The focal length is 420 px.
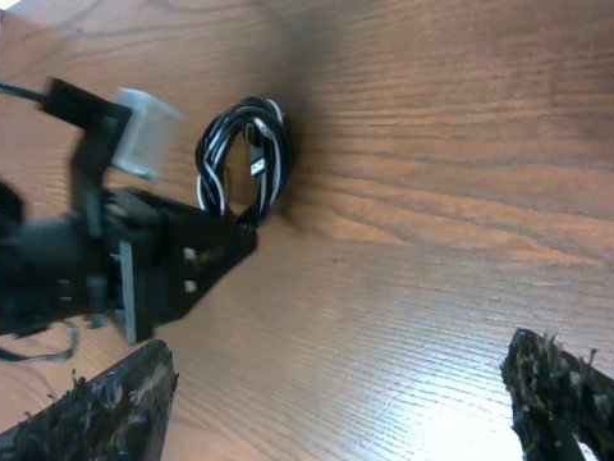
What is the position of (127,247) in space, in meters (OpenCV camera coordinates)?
(-0.090, 0.009, 0.212)

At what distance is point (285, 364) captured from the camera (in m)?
0.321

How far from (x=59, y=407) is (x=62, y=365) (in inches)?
22.48

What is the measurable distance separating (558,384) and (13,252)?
22.7 cm

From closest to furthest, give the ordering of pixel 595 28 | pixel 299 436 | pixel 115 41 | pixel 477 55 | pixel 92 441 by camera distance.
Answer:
pixel 92 441, pixel 595 28, pixel 477 55, pixel 299 436, pixel 115 41

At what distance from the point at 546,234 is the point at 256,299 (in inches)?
8.66

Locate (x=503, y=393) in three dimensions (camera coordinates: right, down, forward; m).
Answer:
(0.110, 0.091, 0.225)

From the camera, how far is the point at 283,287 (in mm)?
328

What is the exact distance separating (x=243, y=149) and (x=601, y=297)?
0.283 metres

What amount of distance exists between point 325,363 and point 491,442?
0.387 ft

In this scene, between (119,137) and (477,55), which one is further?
(477,55)

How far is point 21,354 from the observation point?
62.6cm

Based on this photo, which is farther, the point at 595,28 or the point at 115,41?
the point at 115,41

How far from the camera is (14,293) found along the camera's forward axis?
0.200 metres

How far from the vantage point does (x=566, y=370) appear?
74mm

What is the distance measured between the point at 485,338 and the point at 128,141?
0.223m

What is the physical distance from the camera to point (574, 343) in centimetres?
20.5

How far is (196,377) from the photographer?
38.5 cm

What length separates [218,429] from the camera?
0.363m

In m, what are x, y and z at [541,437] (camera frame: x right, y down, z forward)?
(0.049, 0.043, 0.083)

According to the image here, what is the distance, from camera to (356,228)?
11.43 inches

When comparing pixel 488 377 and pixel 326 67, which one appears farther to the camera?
pixel 326 67

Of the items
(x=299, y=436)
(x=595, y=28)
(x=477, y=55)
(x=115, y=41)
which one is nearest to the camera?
(x=595, y=28)
